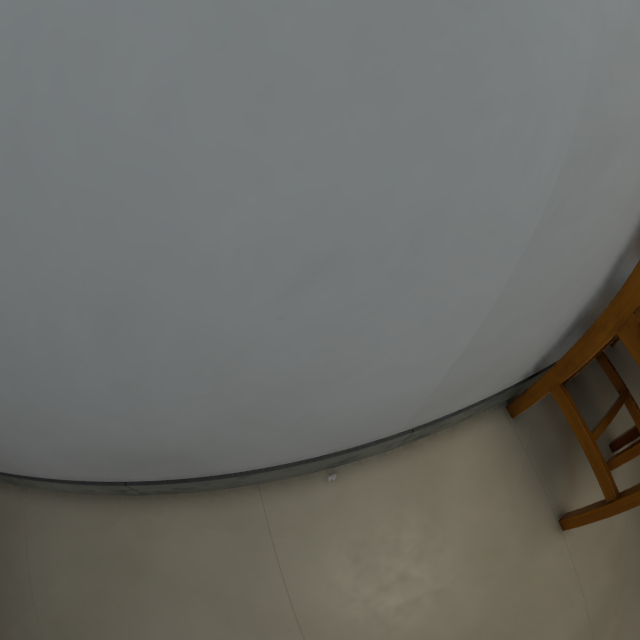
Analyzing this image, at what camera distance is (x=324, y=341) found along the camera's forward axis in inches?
7.41

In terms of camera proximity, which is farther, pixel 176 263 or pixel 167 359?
pixel 167 359

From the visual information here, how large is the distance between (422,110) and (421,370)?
0.240 metres

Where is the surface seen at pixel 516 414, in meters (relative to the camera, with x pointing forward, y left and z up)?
(0.548, -0.487, -0.234)

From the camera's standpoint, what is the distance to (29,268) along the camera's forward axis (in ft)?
0.269

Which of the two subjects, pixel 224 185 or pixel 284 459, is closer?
pixel 224 185

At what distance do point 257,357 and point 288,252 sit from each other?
0.266 feet

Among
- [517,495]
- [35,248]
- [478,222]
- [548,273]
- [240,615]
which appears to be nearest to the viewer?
[35,248]

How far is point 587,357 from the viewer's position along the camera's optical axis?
0.358m

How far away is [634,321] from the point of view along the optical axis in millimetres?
252

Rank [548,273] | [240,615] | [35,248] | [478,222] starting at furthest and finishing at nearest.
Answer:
[240,615]
[548,273]
[478,222]
[35,248]

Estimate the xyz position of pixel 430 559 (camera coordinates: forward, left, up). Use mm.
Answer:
(355, -204, -442)

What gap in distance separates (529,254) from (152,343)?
0.285 m

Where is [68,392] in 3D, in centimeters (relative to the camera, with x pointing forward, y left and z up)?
(15.0, 19.5, -5.6)

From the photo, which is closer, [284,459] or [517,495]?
[284,459]

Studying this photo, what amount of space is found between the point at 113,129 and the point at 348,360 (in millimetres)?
205

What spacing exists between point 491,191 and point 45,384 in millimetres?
333

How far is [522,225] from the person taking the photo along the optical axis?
15.7 centimetres

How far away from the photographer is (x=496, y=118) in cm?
9.5

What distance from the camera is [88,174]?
71 millimetres

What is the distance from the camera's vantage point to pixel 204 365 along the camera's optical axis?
172 mm

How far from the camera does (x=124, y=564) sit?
0.928ft

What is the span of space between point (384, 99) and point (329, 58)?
0.028 meters
